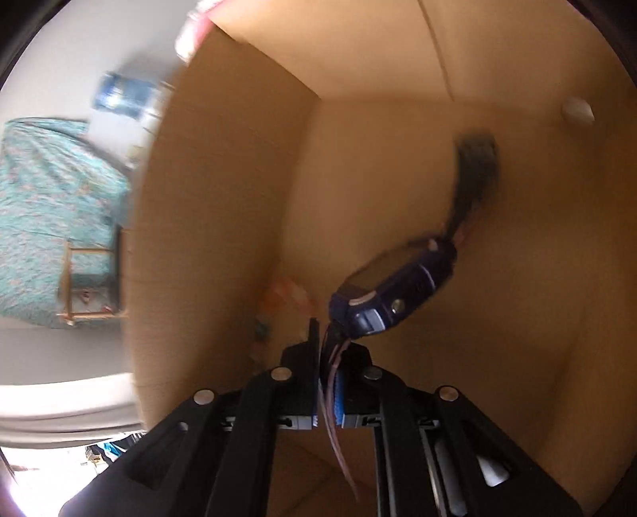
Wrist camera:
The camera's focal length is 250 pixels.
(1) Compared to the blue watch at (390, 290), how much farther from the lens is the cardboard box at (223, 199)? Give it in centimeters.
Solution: 4.4
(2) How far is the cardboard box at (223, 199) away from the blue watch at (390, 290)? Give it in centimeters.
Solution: 9.9
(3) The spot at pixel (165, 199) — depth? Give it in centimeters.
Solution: 9.9
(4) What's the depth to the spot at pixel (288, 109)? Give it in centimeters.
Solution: 13.2
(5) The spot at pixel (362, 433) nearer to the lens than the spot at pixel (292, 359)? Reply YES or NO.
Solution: NO.
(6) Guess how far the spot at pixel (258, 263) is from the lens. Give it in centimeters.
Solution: 15.6
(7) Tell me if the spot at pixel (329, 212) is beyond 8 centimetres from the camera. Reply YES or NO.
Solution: YES.
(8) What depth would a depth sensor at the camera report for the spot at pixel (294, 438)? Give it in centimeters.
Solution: 16.4
